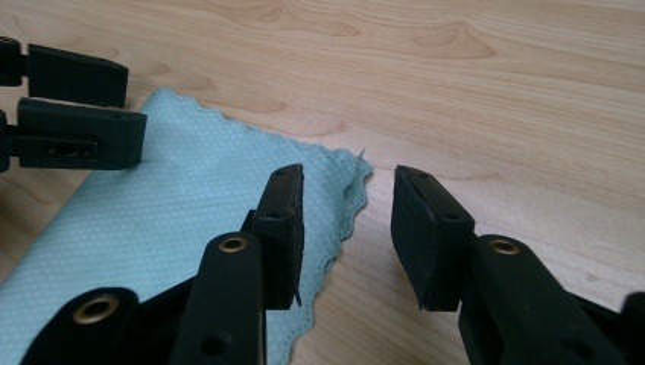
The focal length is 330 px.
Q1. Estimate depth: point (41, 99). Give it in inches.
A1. Roughly 6.9 in from the viewpoint.

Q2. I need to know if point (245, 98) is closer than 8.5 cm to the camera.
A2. No

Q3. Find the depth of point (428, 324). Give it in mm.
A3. 107 mm from the camera.

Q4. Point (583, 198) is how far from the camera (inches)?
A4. The depth is 4.5 in.

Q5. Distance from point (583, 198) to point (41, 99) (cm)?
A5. About 25.4 cm, straight-line.

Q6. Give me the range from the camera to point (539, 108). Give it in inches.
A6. Maybe 5.3 in.

